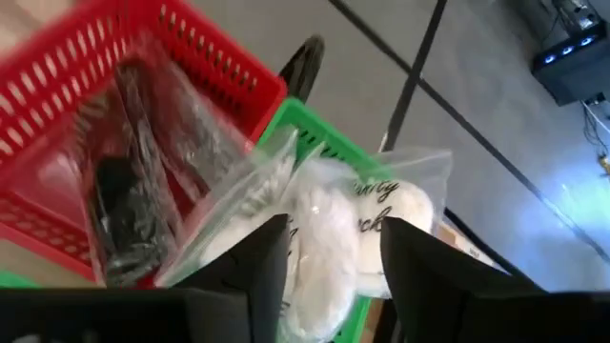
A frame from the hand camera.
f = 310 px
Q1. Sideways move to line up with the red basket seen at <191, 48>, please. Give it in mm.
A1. Approximately 87 mm to the left.

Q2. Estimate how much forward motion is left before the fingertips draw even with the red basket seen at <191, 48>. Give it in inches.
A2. Approx. 5.0 in.

